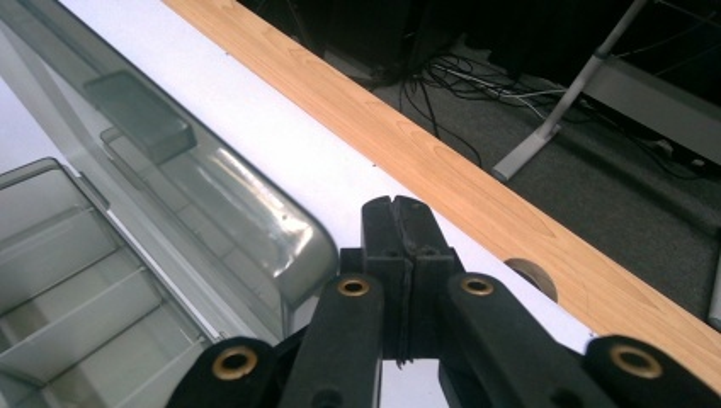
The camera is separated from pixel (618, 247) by 1.23 meters.
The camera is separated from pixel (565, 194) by 1.35 meters.
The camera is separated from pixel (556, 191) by 1.35 meters.
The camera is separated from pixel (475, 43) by 1.89 meters.
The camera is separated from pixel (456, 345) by 0.07 meters.
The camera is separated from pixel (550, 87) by 1.77 meters.
